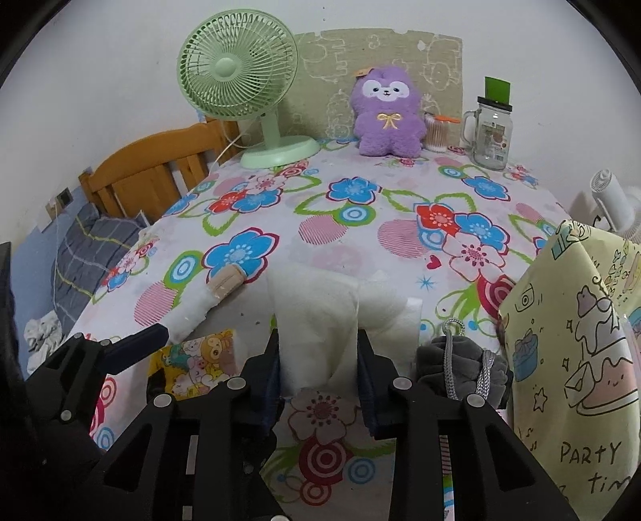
- Depth estimate for the surface at (301,233), please.
- about 26.3 cm
- Give the depth of the surface at (252,196) relative to the camera.
- about 34.6 cm
- Is it the surface at (323,174) or the surface at (152,386) that's farther from the camera?
- the surface at (323,174)
- Which of the two, the surface at (194,231) or the surface at (509,340), is further from the camera?
- the surface at (194,231)
- Please report the distance between the lens and the surface at (442,208).
- about 27.0 cm
- Kindly provide the distance between the surface at (194,231) and the surface at (323,174).
- about 21.4 cm
